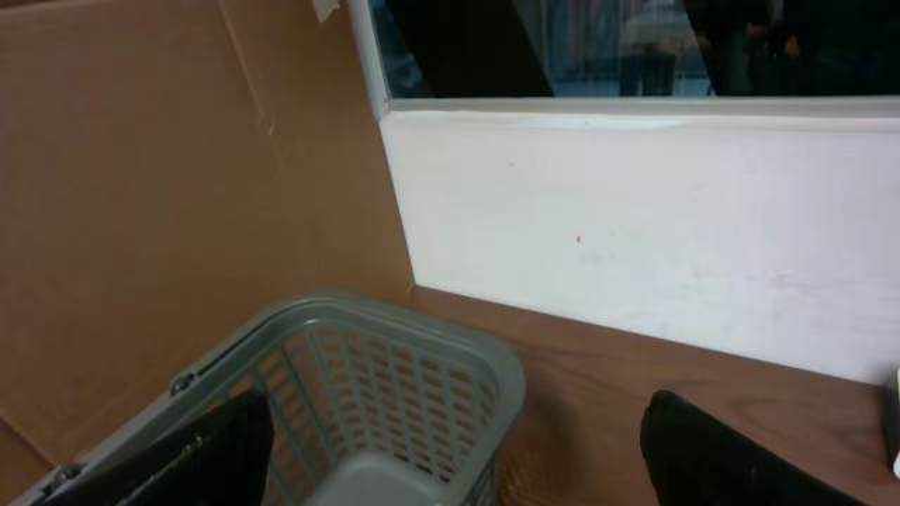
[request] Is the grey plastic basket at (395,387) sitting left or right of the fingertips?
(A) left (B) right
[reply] (A) left
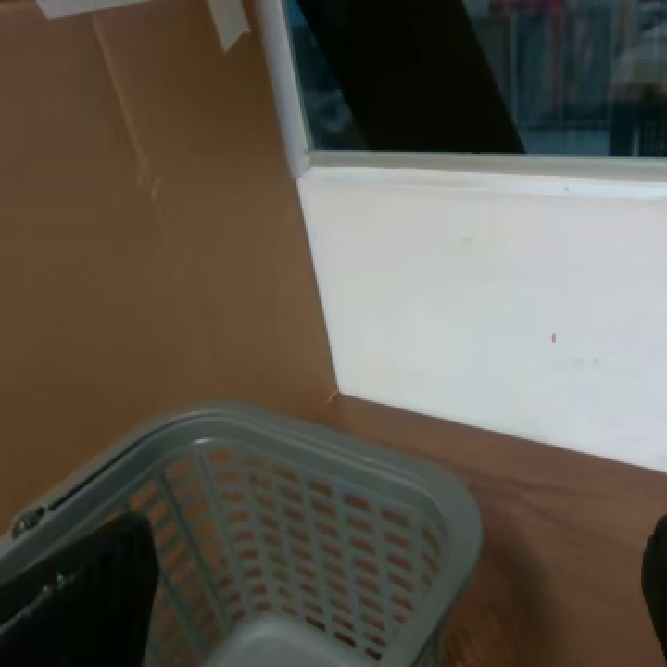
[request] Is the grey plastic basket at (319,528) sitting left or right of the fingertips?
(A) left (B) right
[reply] (A) left
